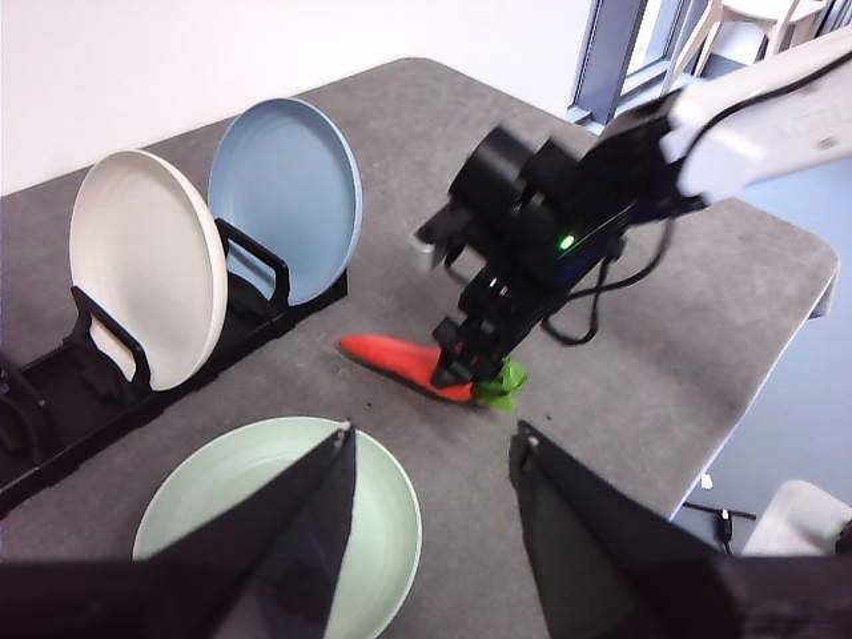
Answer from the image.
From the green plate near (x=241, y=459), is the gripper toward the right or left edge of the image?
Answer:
Right.
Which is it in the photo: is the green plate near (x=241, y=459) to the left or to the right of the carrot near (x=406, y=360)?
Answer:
Left.
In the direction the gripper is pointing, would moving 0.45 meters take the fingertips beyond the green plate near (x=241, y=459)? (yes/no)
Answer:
Yes.
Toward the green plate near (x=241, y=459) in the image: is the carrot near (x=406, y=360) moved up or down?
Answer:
Down.
